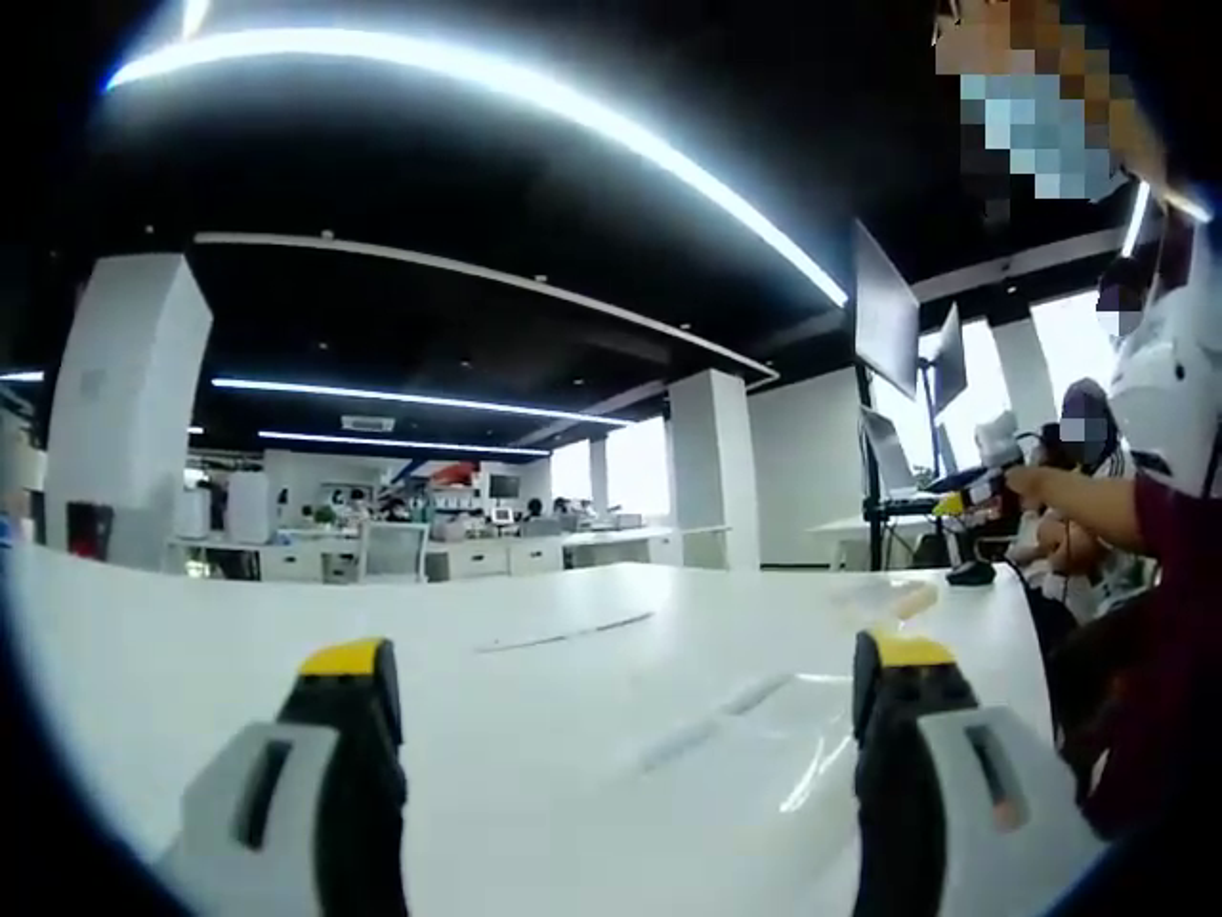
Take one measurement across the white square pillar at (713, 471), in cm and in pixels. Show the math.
True size ~ 100.1 cm
Edge pixels: (674, 473), (753, 470)
Apparent size = sqrt((753 - 674)**2 + (473 - 470)**2) = 79 px
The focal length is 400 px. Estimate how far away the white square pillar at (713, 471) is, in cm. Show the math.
Distance from the camera = focal length * true size / apparent size = 400 * 100.1 / 79 = 506.8 cm
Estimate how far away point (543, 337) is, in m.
4.091
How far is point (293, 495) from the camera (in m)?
5.405
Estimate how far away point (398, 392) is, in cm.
481.2
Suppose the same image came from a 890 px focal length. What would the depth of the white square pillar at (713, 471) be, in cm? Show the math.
Distance from the camera = focal length * true size / apparent size = 890 * 100.1 / 79 = 1127.7 cm
